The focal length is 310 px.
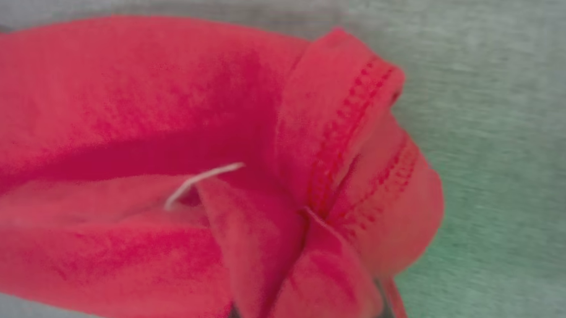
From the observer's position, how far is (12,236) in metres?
0.14

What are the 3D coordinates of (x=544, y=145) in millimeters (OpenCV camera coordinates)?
(77, -4, 83)

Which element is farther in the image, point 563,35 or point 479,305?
point 479,305

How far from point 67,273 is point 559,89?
7.80 inches

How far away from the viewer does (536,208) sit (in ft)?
0.28

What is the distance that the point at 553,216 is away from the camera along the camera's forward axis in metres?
0.09

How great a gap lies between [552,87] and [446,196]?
0.141 feet

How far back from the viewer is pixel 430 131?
0.09 metres

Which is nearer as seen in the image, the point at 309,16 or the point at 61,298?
the point at 309,16

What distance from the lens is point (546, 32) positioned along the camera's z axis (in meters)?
0.08

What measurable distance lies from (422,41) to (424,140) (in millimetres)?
29

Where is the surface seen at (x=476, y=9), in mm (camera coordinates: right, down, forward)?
(54, -42, 80)

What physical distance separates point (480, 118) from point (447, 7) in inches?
1.32

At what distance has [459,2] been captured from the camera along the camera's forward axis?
81mm

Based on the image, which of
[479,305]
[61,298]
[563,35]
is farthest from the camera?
[61,298]

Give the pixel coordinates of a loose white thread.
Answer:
(192, 180)

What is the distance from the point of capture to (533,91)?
81mm

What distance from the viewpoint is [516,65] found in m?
0.08
